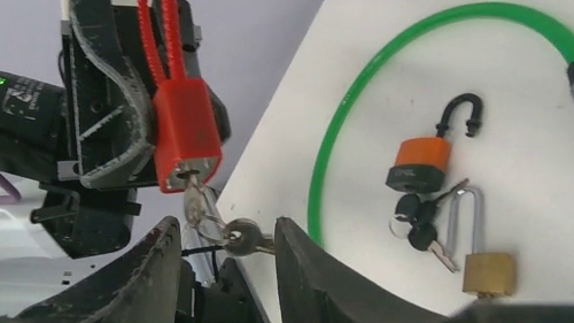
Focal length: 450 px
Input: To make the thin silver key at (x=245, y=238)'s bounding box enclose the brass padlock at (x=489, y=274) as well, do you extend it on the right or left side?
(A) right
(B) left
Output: A
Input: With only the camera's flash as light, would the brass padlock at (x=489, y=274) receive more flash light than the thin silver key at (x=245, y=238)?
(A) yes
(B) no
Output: B
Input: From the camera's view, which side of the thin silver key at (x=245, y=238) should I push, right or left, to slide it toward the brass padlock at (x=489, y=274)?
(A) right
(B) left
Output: B
